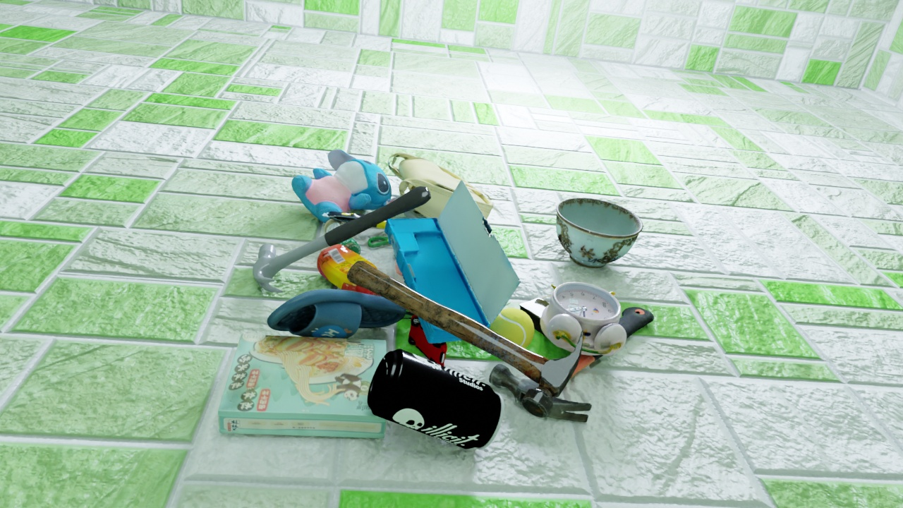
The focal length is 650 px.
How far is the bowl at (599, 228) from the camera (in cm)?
121.0
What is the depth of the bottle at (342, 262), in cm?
104.2
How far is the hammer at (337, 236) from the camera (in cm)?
101.6
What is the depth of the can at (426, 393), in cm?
75.8
